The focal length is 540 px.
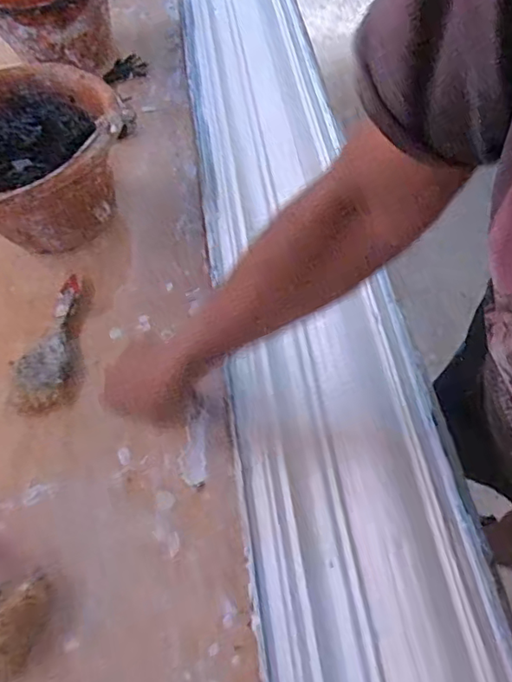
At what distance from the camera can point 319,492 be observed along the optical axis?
0.529 meters

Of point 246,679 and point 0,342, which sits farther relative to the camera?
point 0,342

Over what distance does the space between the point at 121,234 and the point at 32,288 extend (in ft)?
0.437

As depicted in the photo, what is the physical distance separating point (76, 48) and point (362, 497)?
2.793 ft

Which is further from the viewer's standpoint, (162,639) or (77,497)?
(77,497)

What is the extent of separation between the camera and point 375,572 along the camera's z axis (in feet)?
1.625

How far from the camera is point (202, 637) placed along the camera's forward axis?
1.825 ft

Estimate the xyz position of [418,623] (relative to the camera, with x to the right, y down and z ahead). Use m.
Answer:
(0.137, 0.230, 0.477)

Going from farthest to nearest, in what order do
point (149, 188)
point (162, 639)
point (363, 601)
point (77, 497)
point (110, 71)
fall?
point (110, 71) → point (149, 188) → point (77, 497) → point (162, 639) → point (363, 601)

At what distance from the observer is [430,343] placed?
50.13 inches

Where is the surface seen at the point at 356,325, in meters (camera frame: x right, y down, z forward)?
(0.109, -0.018, 0.576)

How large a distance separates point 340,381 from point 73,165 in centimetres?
38.7

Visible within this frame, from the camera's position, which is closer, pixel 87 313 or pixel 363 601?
pixel 363 601

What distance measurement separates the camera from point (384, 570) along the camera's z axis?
1.621ft

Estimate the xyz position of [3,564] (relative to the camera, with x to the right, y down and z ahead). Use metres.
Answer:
(-0.239, 0.210, 0.603)

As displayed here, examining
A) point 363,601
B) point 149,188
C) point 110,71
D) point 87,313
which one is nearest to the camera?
point 363,601

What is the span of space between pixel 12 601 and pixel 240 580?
204 millimetres

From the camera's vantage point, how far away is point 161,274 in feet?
2.413

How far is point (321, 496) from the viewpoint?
0.527 metres

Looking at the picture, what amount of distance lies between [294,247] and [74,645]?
1.381ft

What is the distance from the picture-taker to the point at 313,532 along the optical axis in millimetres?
518

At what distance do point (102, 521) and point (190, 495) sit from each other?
0.091 meters

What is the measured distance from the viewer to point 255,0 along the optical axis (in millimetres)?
939
